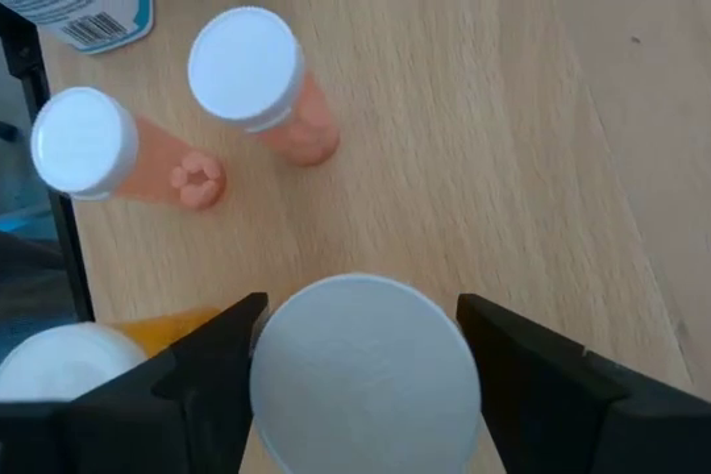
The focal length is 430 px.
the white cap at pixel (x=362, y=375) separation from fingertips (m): 0.028
